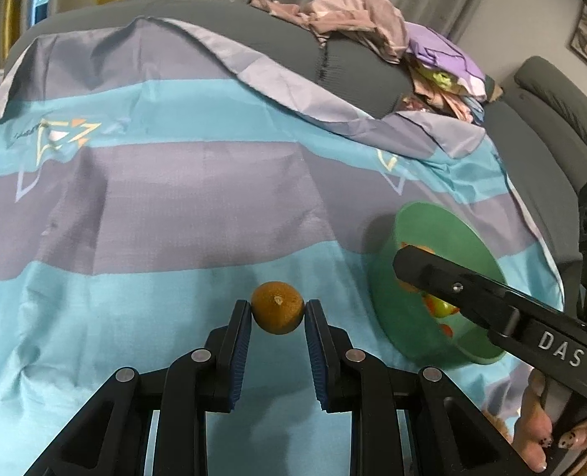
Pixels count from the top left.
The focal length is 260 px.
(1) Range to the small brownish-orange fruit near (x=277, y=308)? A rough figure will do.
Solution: approximately 11 centimetres
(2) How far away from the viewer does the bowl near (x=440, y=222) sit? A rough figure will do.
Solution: approximately 30 centimetres
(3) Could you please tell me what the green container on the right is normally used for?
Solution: Holding food or other items
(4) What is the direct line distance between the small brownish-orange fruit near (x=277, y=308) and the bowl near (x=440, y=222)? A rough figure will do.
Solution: approximately 28 centimetres
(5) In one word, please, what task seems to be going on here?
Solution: Grasping
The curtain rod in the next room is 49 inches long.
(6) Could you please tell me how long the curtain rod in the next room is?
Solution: The curtain rod in the next room is 49 inches long.
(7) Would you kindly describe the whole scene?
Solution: A black two-fingered gripper is positioned around a small round orange-brown object above a cloth with grey and light blue stripes. A green bowl with some colourful items inside sits on the right, partly behind a black bar held by a hand. Some crumpled fabric lies on dark grey upholstery in the background.
